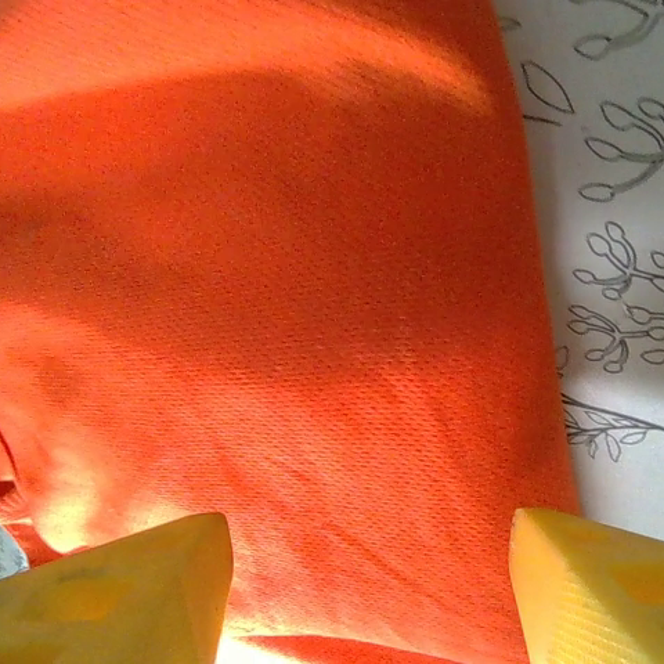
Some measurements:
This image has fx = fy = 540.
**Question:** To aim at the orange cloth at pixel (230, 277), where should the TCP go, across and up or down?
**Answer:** Shift 2.9 cm to the left and 3.4 cm up.

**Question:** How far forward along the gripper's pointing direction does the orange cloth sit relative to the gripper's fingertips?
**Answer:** Looks like 3.9 cm.

